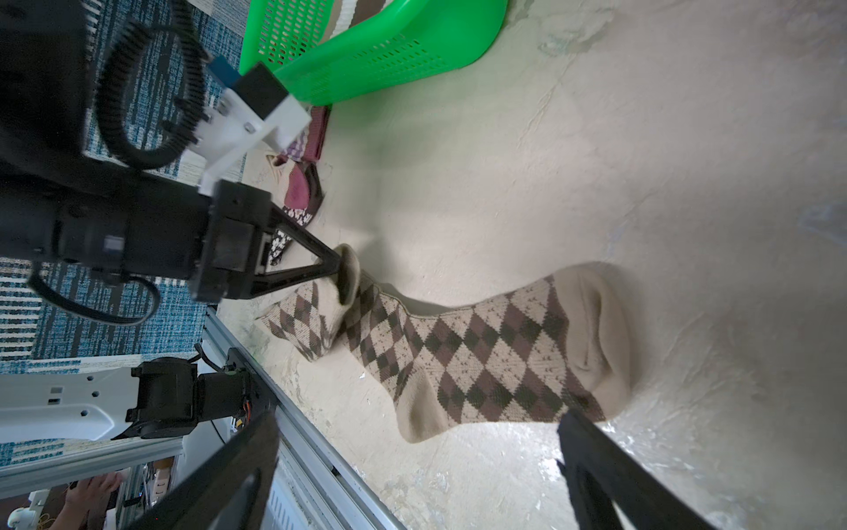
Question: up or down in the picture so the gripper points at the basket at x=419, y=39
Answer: up

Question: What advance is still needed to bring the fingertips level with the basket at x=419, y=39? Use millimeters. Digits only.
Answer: 198

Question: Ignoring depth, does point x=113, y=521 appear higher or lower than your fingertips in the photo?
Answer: Lower

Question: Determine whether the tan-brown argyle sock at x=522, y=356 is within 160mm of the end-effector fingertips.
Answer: Yes

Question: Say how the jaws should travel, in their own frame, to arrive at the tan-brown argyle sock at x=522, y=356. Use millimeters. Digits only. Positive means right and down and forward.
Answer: 67, 52, 88

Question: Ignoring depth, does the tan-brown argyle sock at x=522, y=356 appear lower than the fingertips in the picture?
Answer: No

